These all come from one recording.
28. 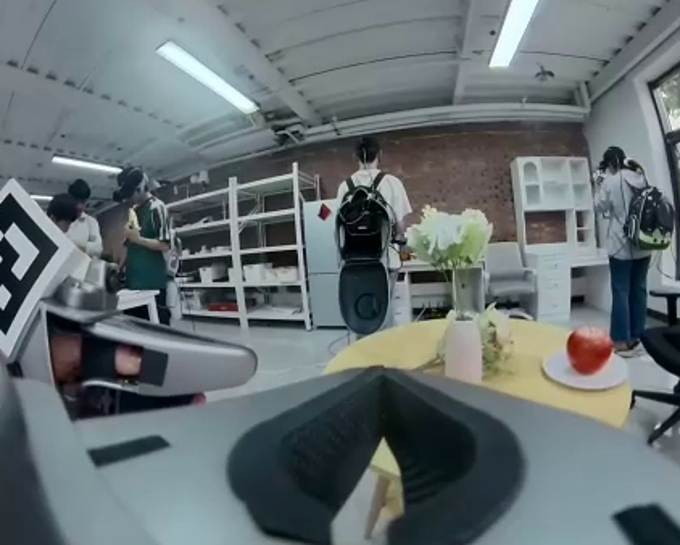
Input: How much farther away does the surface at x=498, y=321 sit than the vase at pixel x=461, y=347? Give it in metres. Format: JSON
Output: {"result_m": 0.06}
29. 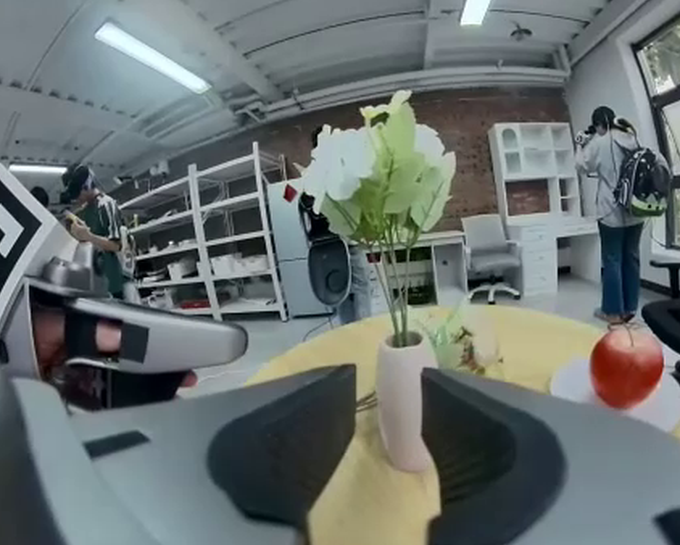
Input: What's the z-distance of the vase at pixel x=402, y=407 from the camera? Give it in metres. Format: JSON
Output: {"result_m": 0.17}
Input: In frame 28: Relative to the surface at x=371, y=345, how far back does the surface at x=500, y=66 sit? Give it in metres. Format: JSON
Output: {"result_m": 0.78}
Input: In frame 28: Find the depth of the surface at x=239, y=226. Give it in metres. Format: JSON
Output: {"result_m": 3.29}
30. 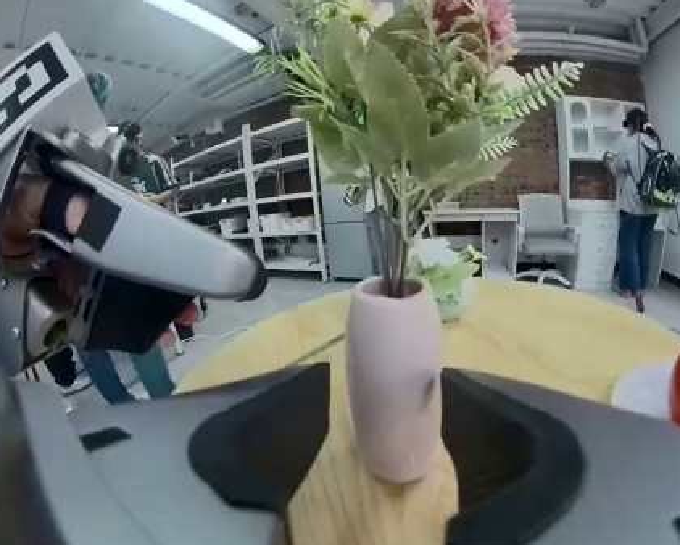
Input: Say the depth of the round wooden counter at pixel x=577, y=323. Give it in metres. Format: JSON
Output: {"result_m": 0.23}
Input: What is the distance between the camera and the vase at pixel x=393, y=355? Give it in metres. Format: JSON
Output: {"result_m": 0.10}
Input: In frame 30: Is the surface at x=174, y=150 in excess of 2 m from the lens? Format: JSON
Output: {"result": true}
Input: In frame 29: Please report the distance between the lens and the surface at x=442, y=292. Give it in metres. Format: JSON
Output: {"result_m": 2.43}
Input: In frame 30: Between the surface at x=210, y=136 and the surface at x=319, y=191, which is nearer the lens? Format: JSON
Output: {"result": "surface at x=319, y=191"}
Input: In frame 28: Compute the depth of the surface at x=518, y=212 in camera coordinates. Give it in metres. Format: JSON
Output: {"result_m": 2.32}
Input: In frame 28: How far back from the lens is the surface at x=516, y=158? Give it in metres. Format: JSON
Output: {"result_m": 2.16}
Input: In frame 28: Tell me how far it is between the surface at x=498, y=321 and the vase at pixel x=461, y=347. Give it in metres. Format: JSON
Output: {"result_m": 0.13}
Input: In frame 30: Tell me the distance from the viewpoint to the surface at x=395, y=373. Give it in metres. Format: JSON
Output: {"result_m": 0.10}
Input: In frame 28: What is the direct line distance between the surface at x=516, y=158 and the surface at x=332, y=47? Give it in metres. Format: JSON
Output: {"result_m": 2.33}
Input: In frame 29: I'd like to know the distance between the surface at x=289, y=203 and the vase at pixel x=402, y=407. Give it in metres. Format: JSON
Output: {"result_m": 2.53}
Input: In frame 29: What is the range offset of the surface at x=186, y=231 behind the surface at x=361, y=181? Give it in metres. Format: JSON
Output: {"result_m": 3.34}
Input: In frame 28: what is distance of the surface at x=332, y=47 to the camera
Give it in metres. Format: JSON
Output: {"result_m": 1.79}
